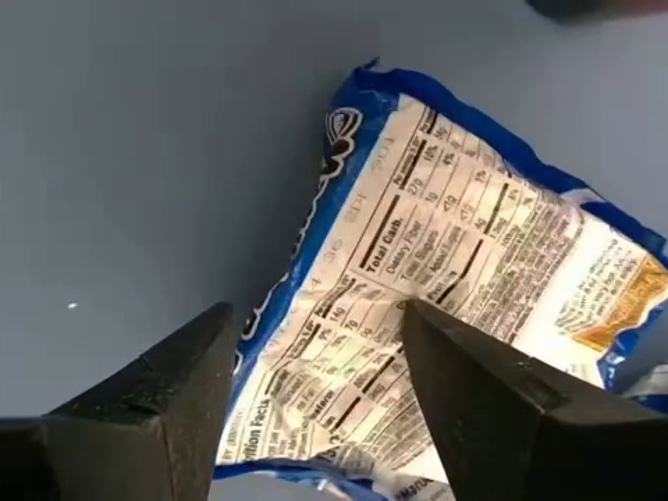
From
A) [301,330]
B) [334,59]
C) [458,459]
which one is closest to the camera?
[458,459]

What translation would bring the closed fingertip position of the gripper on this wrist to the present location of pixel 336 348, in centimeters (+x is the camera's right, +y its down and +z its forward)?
(0.1, 0.6, 0.2)

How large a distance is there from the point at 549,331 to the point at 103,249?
126 mm

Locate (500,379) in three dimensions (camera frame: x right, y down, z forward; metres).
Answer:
(0.025, 0.019, 0.070)

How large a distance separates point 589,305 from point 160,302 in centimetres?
12.0

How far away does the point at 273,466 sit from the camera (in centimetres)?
12.2

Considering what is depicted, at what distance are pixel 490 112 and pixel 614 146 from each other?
0.141ft

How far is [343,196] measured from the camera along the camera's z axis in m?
0.10

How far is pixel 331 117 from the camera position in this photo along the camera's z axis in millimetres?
114

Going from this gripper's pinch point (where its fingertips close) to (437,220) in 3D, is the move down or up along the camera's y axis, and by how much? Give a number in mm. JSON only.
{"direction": "up", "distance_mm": 25}

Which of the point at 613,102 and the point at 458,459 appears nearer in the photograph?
the point at 458,459

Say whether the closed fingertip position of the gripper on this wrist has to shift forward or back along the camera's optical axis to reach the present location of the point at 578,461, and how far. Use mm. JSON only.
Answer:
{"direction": "back", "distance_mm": 54}

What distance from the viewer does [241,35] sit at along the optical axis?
0.402 ft

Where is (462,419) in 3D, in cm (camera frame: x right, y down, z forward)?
(2.2, 3.0, 8.2)

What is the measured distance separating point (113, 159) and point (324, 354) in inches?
3.19

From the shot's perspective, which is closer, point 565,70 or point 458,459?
point 458,459

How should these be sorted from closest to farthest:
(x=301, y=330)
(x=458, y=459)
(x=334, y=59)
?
(x=458, y=459) < (x=301, y=330) < (x=334, y=59)

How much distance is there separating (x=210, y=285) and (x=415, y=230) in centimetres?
6.7

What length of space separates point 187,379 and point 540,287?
0.288ft

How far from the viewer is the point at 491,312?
4.50 inches

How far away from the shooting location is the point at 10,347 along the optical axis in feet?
0.43

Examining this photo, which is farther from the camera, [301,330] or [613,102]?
[613,102]

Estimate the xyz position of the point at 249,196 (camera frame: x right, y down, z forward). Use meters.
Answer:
(-0.025, -0.016, 0.134)

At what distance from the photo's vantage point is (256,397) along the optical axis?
11.4cm

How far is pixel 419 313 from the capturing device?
98 mm

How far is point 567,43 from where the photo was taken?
0.456 feet

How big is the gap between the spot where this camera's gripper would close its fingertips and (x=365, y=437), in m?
0.04
